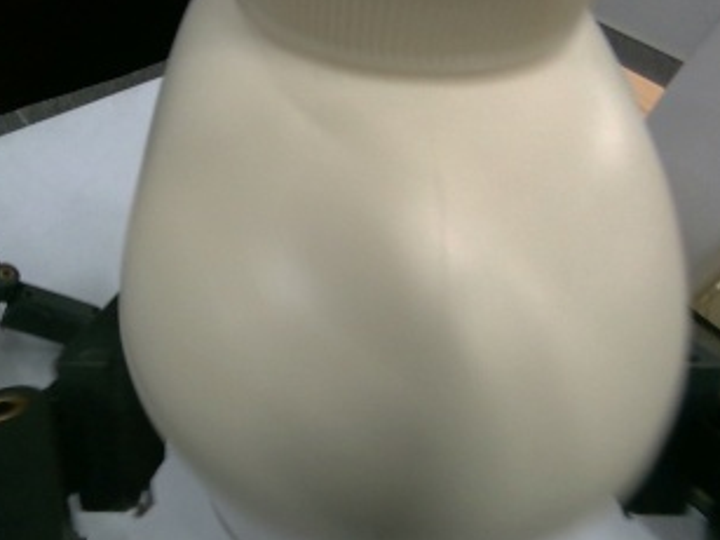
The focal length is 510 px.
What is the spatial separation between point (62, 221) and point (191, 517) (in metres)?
0.168

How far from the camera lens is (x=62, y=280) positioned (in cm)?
23.7

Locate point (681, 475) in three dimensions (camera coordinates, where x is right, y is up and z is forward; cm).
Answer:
(4.3, -2.8, 7.3)

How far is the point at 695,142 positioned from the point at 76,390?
176mm

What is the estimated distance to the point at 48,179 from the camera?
273 millimetres

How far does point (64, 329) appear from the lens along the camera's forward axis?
0.197 m

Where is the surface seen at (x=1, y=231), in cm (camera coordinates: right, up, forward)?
(-18.8, 2.0, 25.0)

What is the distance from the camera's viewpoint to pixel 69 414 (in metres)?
0.067

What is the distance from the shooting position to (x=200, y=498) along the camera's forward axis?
0.188 metres

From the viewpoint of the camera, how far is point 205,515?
0.186m

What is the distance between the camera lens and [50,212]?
260 mm

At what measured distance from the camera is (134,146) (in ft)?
0.966

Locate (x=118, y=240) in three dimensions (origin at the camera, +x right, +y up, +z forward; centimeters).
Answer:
(-12.5, 1.5, 25.3)

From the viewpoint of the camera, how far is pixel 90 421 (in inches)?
2.64
